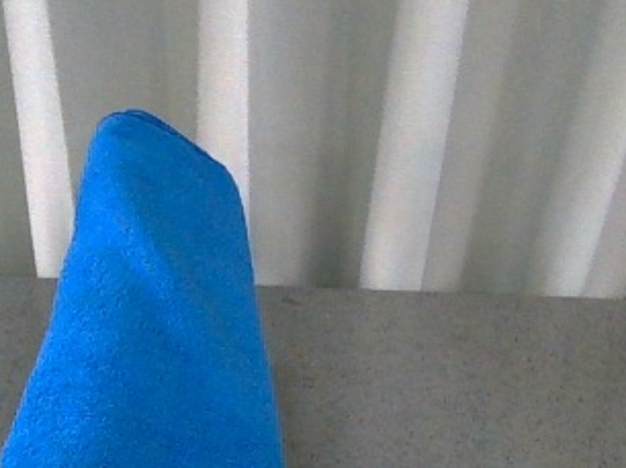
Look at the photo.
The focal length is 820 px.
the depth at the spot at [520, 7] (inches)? It's roughly 25.1 in from the lens.
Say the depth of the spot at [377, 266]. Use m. Depth: 0.721 m.
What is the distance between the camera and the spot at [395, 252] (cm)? Its depth is about 70.8 cm.
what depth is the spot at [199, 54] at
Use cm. 63.3 cm or so.
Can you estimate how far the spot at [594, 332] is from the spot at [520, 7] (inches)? Straight line: 10.3 in.
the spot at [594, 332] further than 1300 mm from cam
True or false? False.
